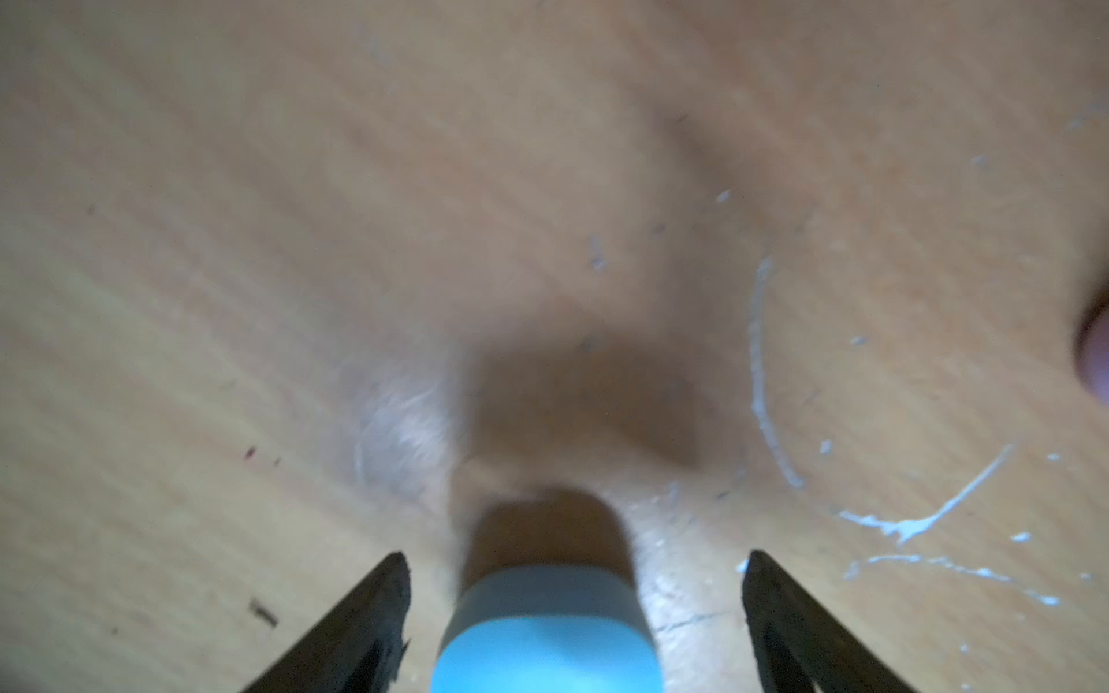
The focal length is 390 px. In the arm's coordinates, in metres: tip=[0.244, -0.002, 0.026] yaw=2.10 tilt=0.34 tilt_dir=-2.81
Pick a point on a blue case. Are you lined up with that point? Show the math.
Blue case: at (543, 636)
Spot straight below the gripper: (562, 521)
Error right in the image: about -0.006 m
Error up in the image: about -0.014 m
Image right, in the arm's axes = (cos(yaw), sin(yaw)) = (cos(2.10), sin(2.10)) = (-0.505, 0.863)
Image up, in the arm's axes = (-sin(yaw), cos(yaw)) = (-0.863, -0.505)
Move = error right * image right + error up * image up = -0.006 * (-0.505, 0.863) + (-0.014) * (-0.863, -0.505) = (0.015, 0.002) m
Target = tip + move = (0.244, -0.002) + (0.015, 0.002) = (0.259, 0.000) m
Length of the move = sqrt(0.015^2 + 0.002^2) = 0.015 m
Lined up (within 0.02 m)? 0.015 < 0.02, so yes
